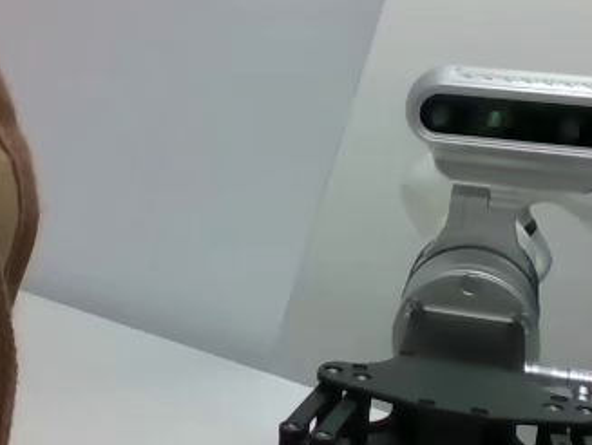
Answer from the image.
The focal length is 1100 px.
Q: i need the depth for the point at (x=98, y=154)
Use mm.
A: 888 mm
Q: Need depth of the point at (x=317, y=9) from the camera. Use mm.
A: 871 mm
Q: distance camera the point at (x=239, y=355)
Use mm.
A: 919 mm
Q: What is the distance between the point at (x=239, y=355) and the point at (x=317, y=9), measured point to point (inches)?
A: 11.4 in
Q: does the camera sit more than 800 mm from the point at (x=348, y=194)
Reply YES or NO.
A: YES
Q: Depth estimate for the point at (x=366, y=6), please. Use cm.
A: 87.1 cm
